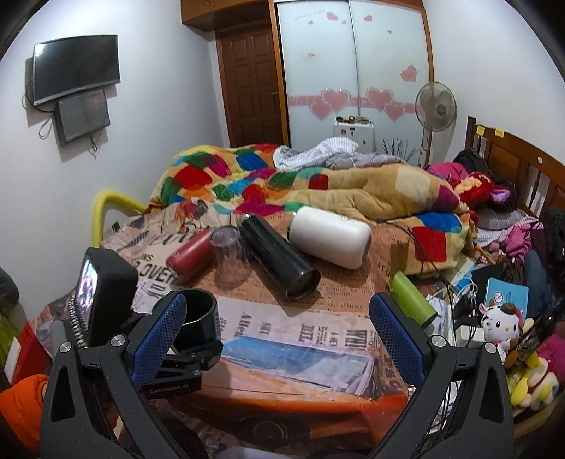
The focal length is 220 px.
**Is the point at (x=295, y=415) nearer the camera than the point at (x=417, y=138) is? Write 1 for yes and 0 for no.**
1

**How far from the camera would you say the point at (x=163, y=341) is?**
Around 82 millimeters.

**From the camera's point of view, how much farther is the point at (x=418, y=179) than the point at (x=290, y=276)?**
Around 284 millimeters.

